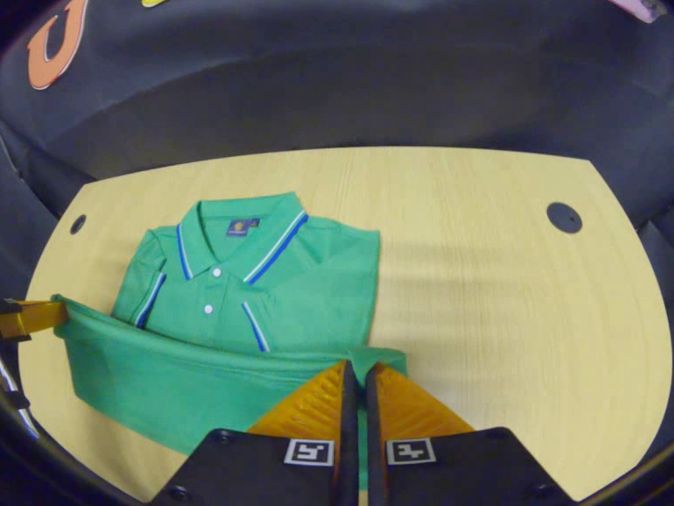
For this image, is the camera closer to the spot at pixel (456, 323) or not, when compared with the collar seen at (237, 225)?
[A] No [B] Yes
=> B
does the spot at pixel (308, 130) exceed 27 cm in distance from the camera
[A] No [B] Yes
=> B
